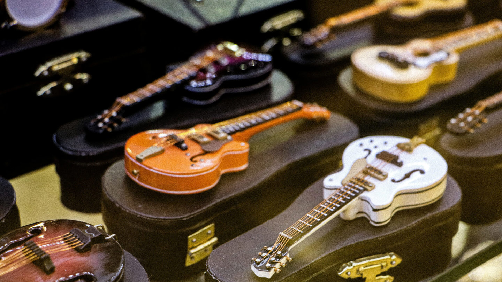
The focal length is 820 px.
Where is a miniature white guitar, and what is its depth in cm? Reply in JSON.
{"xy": [365, 192], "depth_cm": 46.8}
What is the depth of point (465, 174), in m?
0.526
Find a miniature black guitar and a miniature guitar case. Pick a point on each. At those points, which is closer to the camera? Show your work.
Miniature black guitar: pixel (196, 79), depth ≈ 57.0 cm
Miniature guitar case: pixel (223, 202), depth ≈ 49.5 cm
Comparison: 49.5 < 57.0
Closer to the camera: miniature guitar case
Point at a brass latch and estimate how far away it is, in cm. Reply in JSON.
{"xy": [370, 267], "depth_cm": 46.7}
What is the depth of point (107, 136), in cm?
53.4
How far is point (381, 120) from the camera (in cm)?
59.0
